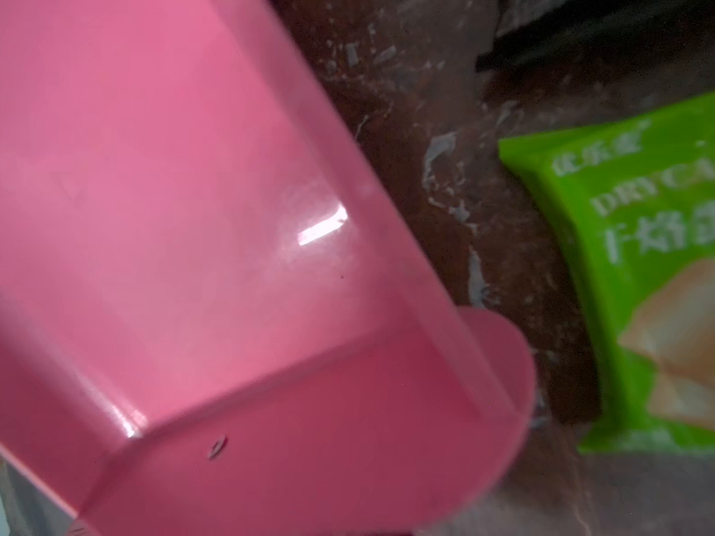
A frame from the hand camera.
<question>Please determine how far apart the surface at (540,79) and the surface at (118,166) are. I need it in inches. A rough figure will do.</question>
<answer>6 in.</answer>
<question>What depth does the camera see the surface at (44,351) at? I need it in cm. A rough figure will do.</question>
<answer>14 cm.</answer>
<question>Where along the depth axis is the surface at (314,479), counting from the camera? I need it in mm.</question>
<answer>69 mm.</answer>
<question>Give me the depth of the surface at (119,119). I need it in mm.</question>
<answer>102 mm.</answer>
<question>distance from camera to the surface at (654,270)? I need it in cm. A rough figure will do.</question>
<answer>7 cm.</answer>
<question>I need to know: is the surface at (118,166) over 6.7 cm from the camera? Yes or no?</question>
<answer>Yes.</answer>
